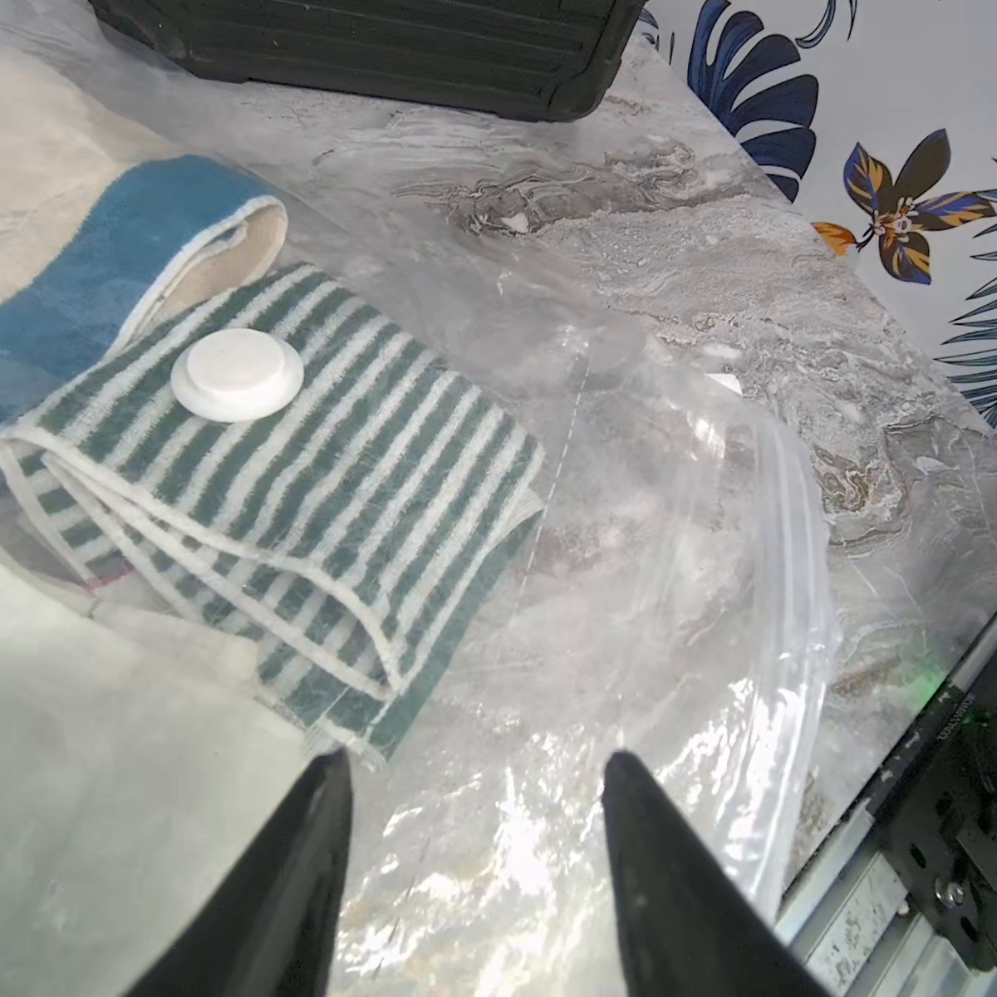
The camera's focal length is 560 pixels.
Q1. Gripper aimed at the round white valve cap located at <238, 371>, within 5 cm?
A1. no

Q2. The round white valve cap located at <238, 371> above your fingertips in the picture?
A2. yes

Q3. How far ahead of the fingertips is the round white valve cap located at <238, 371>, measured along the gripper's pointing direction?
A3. 0.171 m

